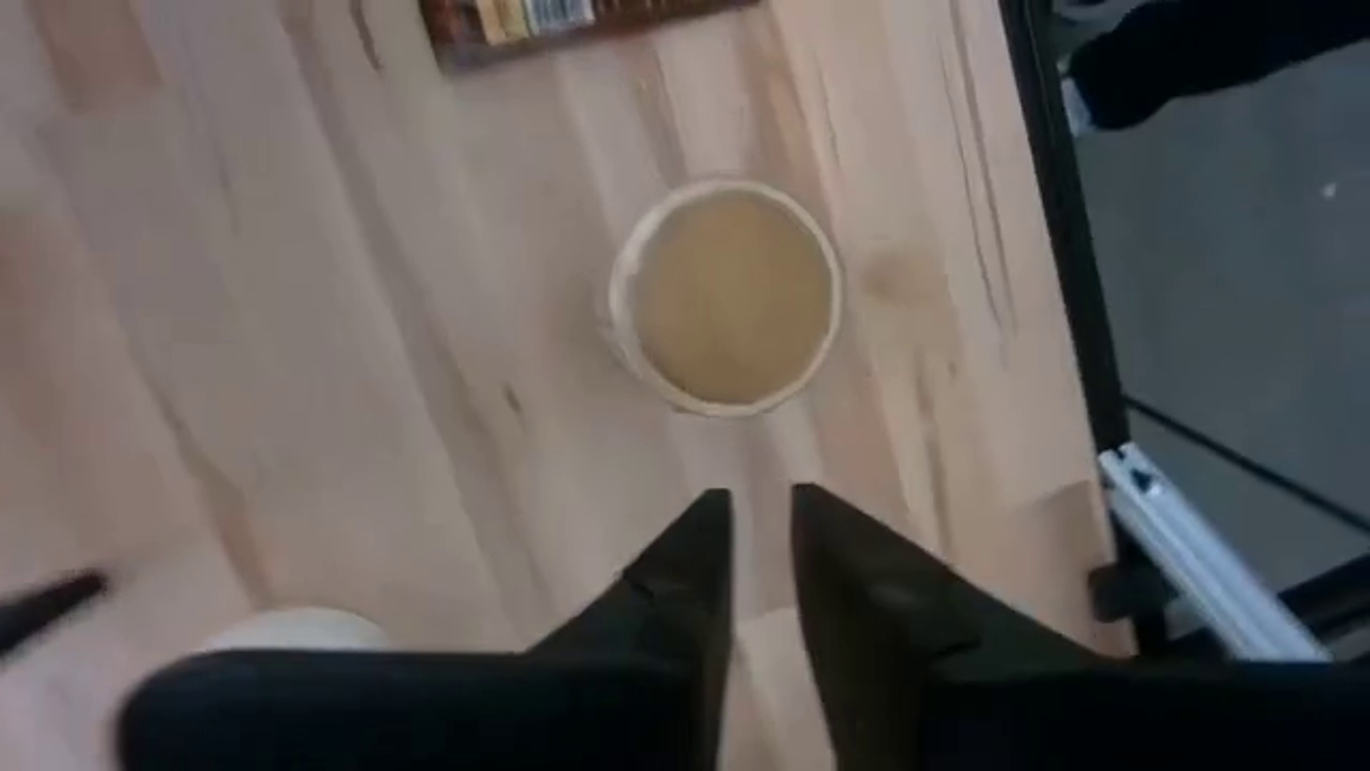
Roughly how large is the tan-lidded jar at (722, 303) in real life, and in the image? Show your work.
Physical size ~ 5.8 cm
Edge pixels: (658, 391), (797, 201)
Size in pixels = sqrt((797 - 658)**2 + (391 - 201)**2) = 235 px
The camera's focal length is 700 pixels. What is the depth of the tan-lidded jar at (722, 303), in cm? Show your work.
Distance from the camera = focal length * physical size / size in pixels = 700 * 5.8 / 235 = 17.3 cm
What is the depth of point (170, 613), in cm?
25.6
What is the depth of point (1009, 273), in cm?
31.0
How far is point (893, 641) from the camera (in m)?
0.063
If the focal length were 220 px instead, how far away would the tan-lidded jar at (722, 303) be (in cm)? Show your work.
Distance from the camera = focal length * physical size / size in pixels = 220 * 5.8 / 235 = 5.4 cm
